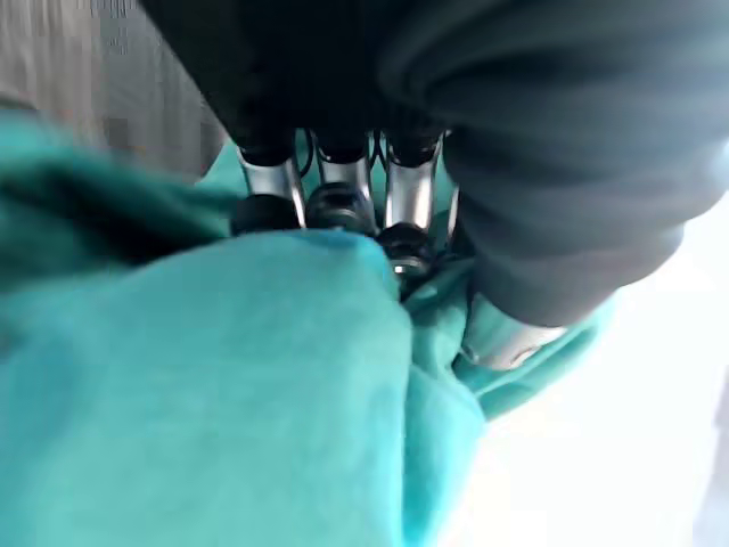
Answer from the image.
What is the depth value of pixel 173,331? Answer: 5.9 cm.
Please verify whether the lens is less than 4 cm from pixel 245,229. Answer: Nope.
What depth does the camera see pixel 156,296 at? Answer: Roughly 6.1 cm from the viewpoint.
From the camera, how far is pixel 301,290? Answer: Its depth is about 6.6 cm.
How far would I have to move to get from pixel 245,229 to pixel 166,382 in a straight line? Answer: Estimated: 5.3 cm.
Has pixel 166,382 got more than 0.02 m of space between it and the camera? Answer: Yep.
